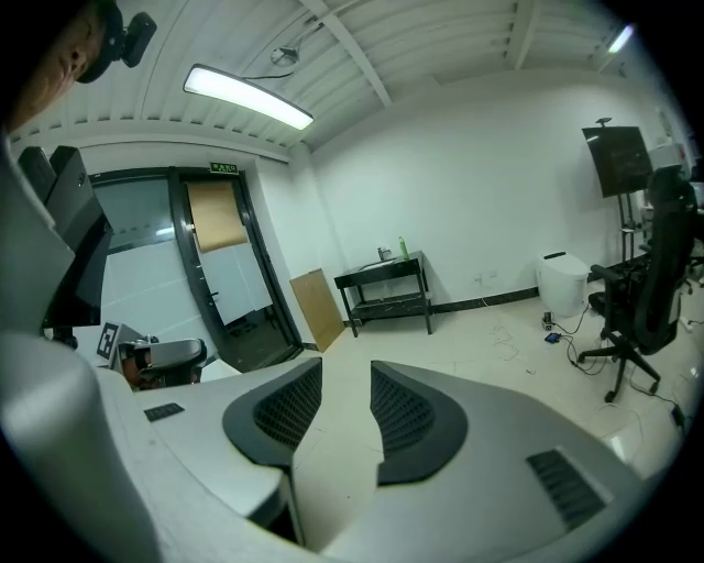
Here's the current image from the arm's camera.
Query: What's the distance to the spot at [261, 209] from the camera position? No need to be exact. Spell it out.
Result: One hundred eighty-two centimetres
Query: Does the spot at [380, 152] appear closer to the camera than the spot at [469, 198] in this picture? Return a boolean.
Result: False
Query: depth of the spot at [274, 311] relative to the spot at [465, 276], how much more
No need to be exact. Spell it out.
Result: Thirty-two centimetres
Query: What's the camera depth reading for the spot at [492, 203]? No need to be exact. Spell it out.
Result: One hundred thirty-three centimetres
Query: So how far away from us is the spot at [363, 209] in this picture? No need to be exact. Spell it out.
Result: Two hundred four centimetres
